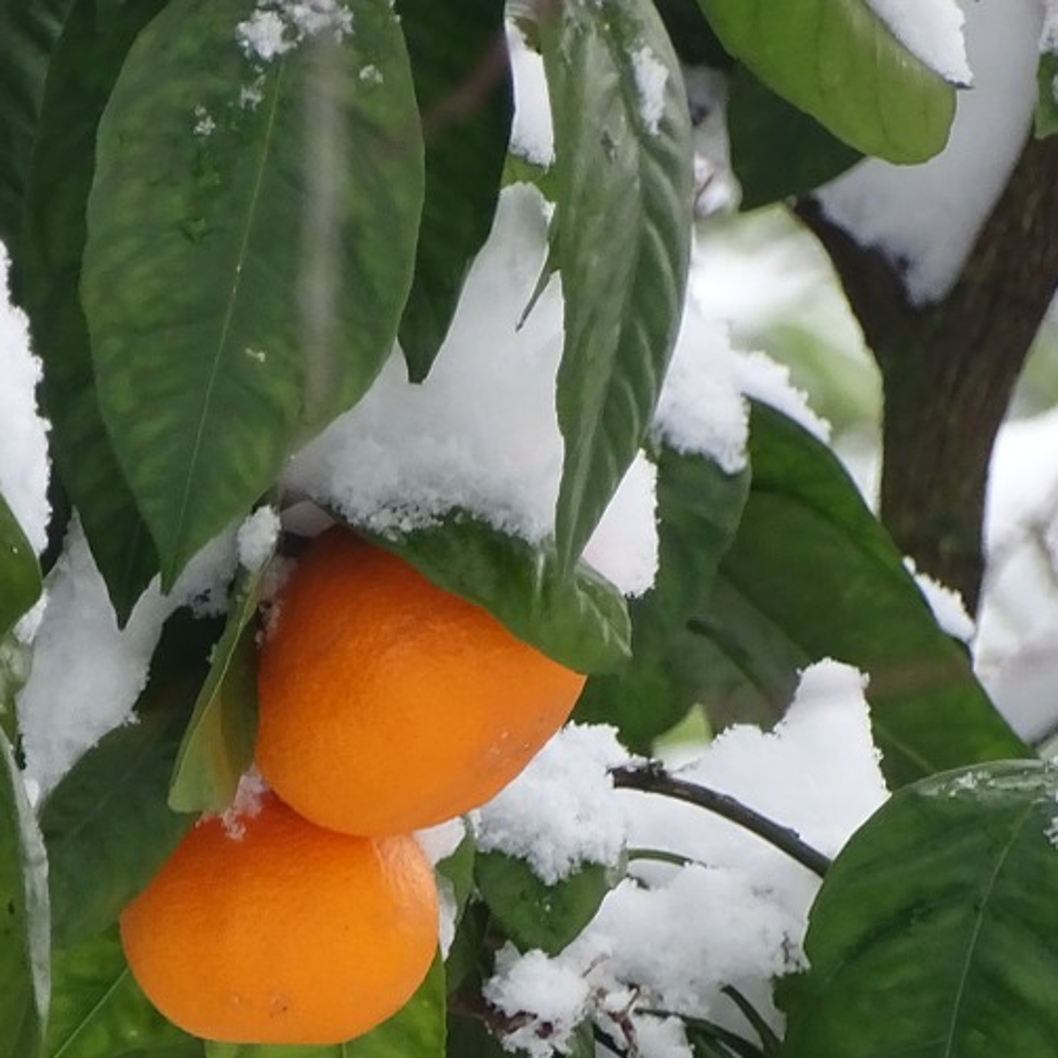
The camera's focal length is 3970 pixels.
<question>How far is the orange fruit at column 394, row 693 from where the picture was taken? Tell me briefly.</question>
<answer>78.7 cm or so.</answer>
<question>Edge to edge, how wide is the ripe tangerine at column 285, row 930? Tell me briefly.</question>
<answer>Approximately 6.6 cm.</answer>
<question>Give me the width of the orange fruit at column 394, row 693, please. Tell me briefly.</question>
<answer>Something like 6.0 cm.</answer>
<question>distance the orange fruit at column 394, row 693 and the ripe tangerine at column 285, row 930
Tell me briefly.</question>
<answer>Close to 6.4 cm.</answer>
